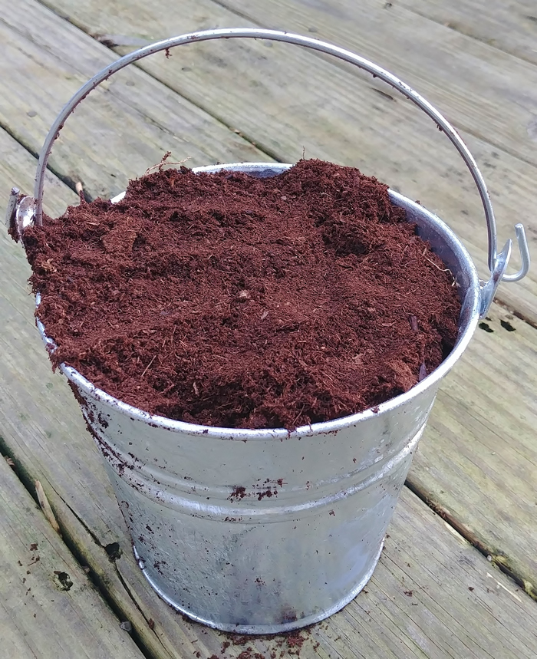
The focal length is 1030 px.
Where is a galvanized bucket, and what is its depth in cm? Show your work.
Location: (270, 484)
Edges: (224, 627), (367, 60)
Size in pixels = sqrt((367 - 224)^2 + (627 - 60)^2) = 585 px
Real size ≈ 22.8 cm
Depth = focal length * real size / size in pixels = 1030 * 22.8 / 585 = 40.1 cm
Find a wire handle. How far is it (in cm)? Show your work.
Location: (340, 54)
Edges: (99, 74), (521, 227)
Size in pixels = sqrt((521 - 99)^2 + (227 - 74)^2) = 449 px
Real size ≈ 17.1 cm
Depth = focal length * real size / size in pixels = 1030 * 17.1 / 449 = 39.2 cm
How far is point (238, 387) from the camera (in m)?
0.370
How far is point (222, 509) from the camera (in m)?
0.391
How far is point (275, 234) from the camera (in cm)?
43.8
